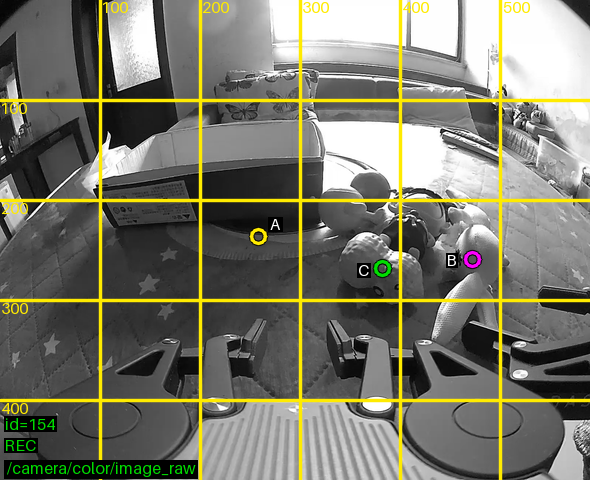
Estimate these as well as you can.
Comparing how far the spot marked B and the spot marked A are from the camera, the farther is the spot marked A.
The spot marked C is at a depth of 7.9 inches.
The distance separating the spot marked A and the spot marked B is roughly 7.9 inches.
